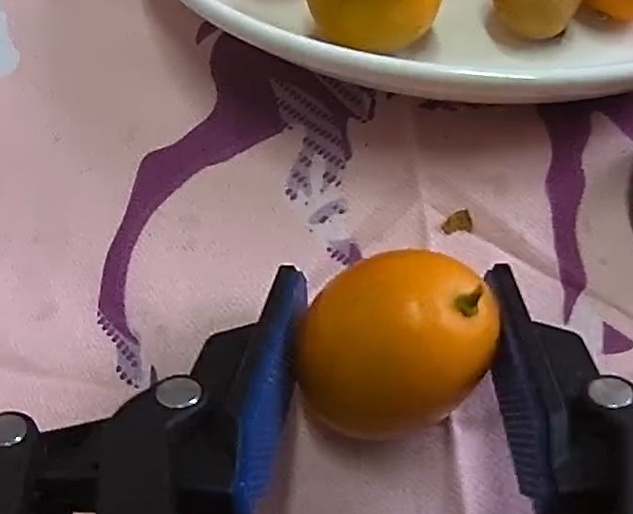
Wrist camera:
- The point at (25,213) is it farther from camera than the point at (604,265)? (yes/no)
- yes
- quick check: the point at (9,276) or the point at (103,39) closer to cam?
- the point at (9,276)
- Depth to the point at (295,278), please.
- 11.7 cm
